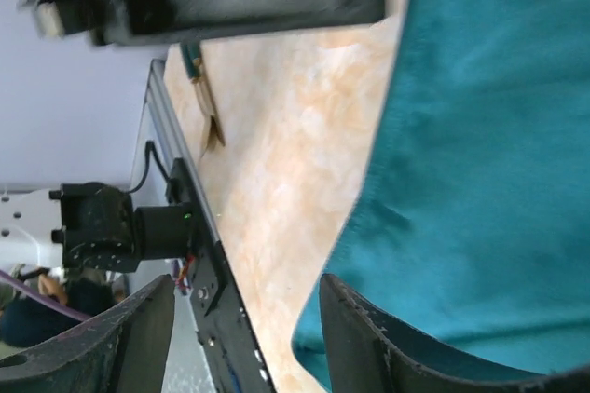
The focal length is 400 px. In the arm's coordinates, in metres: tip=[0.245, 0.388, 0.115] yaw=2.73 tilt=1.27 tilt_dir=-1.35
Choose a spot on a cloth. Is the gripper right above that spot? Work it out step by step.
Cloth: pixel (494, 246)
Where the gripper would land: (425, 269)
Error right in the picture ≈ 0.035 m
Error up in the picture ≈ 0.013 m
Picture right, in the arm's axes = (cos(yaw), sin(yaw)) = (cos(2.73), sin(2.73)) = (-0.916, 0.400)
Picture up, in the arm's axes = (-sin(yaw), cos(yaw)) = (-0.400, -0.916)
Move = error right * picture right + error up * picture up = 0.035 * (-0.916, 0.400) + 0.013 * (-0.400, -0.916) = (-0.037, 0.002) m
New position = tip + move = (0.245, 0.388) + (-0.037, 0.002) = (0.208, 0.390) m
Length of the move = sqrt((-0.037)^2 + 0.002^2) = 0.037 m
Lined up (within 0.02 m)? 0.037 >= 0.02, so no
